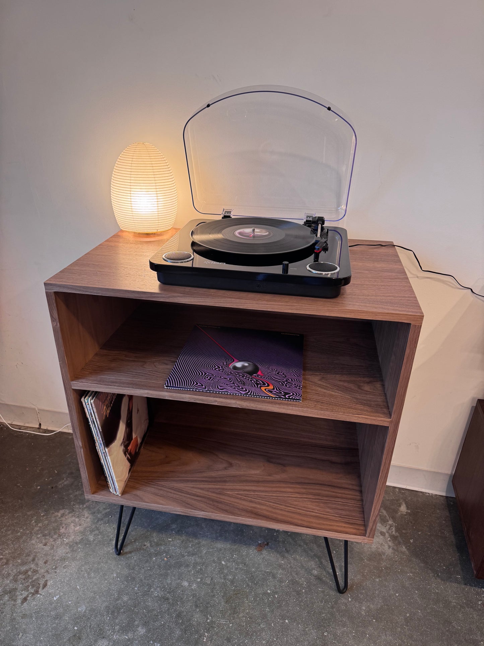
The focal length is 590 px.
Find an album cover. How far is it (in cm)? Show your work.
Location: (240, 363)
Opposite edges: (176, 361), (301, 365)
Size in the image = sqrt((301 - 176)^2 + (365 - 361)^2) = 125 px
Actual size: about 31.9 cm
Depth = focal length * actual size / size in the image = 590 * 31.9 / 125 = 150.6 cm
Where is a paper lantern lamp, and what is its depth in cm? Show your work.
Location: (143, 190)
Opposite edges: (137, 142), (149, 232)
Size in the image = sqrt((149 - 137)^2 + (232 - 142)^2) = 91 px
Actual size: about 24.1 cm
Depth = focal length * actual size / size in the image = 590 * 24.1 / 91 = 156.3 cm
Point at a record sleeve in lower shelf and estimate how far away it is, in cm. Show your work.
Location: (117, 433)
Opposite edges: (113, 393), (121, 493)
Size in the image = sqrt((121 - 113)^2 + (493 - 393)^2) = 100 px
Actual size: about 27.2 cm
Depth = focal length * actual size / size in the image = 590 * 27.2 / 100 = 160.5 cm
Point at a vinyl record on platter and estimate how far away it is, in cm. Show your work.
Location: (253, 236)
Opposite edges: (191, 234), (315, 239)
Size in the image = sqrt((315 - 191)^2 + (239 - 234)^2) = 124 px
Actual size: about 30.3 cm
Depth = focal length * actual size / size in the image = 590 * 30.3 / 124 = 144.2 cm
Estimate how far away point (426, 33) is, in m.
1.42
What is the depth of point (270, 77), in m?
1.53
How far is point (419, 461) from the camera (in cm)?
200.5
